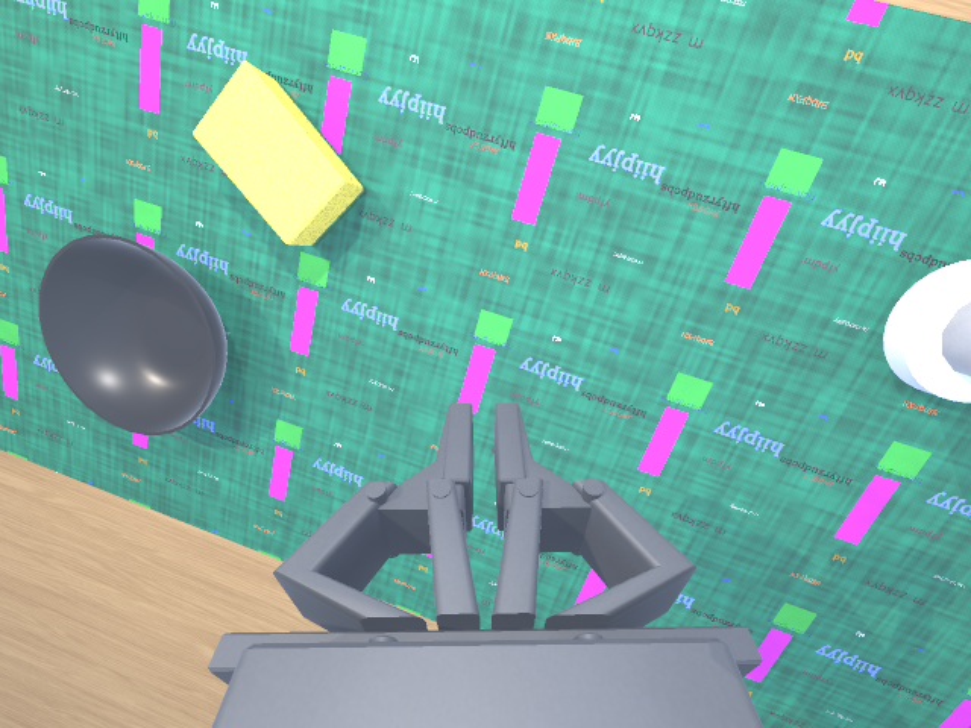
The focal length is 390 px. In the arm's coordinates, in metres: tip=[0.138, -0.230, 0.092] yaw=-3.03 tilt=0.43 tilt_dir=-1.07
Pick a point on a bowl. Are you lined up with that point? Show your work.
Bowl: at (131, 334)
Going straight down, the gripper lands at: (526, 329)
Error right in the image ≈ -0.363 m
Error up in the image ≈ -0.011 m
Image right, in the arm's axes = (cos(yaw), sin(yaw)) = (cos(-3.03), sin(-3.03)) = (-0.994, -0.111)
Image up, in the arm's axes = (-sin(yaw), cos(yaw)) = (0.111, -0.994)
Move = error right × image right + error up × image up = -0.363 × (-0.994, -0.111) + (-0.011) × (0.111, -0.994) = (0.360, 0.051) m
Target = tip + move = (0.138, -0.230) + (0.360, 0.051) = (0.498, -0.179) m
Length of the move = √(0.360² + 0.051²) = 0.364 m
Lined up (within 0.02 m)? 0.364 ≥ 0.02, so no
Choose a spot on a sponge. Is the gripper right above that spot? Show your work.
Sponge: at (278, 158)
Going straight down, the gripper lands at: (526, 329)
Error right in the image ≈ -0.169 m
Error up in the image ≈ 0.121 m
Image right, in the arm's axes = (cos(yaw), sin(yaw)) = (cos(-3.03), sin(-3.03)) = (-0.994, -0.111)
Image up, in the arm's axes = (-sin(yaw), cos(yaw)) = (0.111, -0.994)
Move = error right × image right + error up × image up = -0.169 × (-0.994, -0.111) + 0.121 × (0.111, -0.994) = (0.181, -0.102) m
Target = tip + move = (0.138, -0.230) + (0.181, -0.102) = (0.319, -0.332) m
Length of the move = √(0.181² + (-0.102)²) = 0.208 m
Lined up (within 0.02 m)? 0.208 ≥ 0.02, so no
